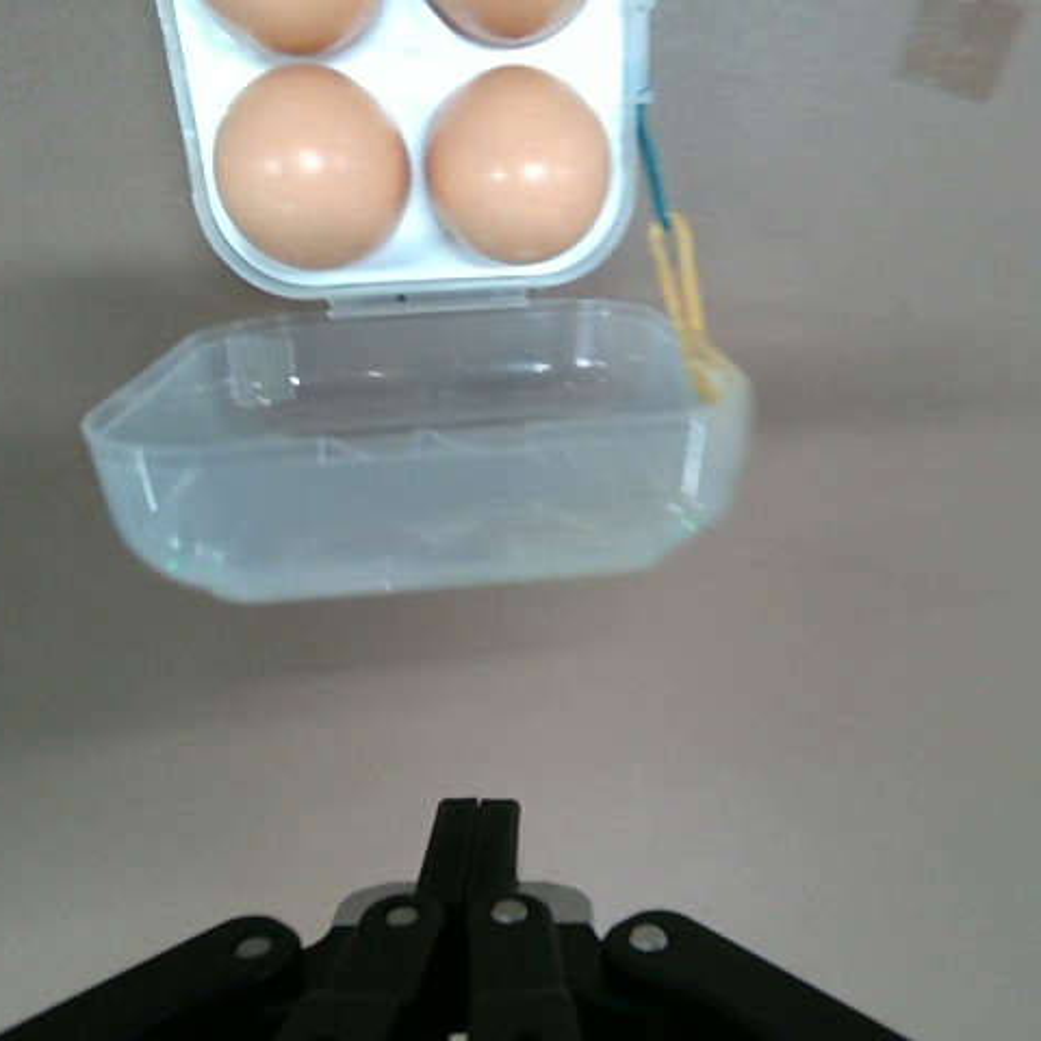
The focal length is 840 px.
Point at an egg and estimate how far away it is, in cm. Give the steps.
Location: (311, 157)
Endpoints: (245, 236), (376, 104)
Apparent size = sqrt((376 - 245)^2 + (236 - 104)^2) = 186 px
Real size: about 4.0 cm
Distance = focal length * real size / apparent size = 840 * 4.0 / 186 = 18.1 cm
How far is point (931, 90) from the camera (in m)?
0.229
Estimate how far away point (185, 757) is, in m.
0.297
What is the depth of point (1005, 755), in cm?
33.9
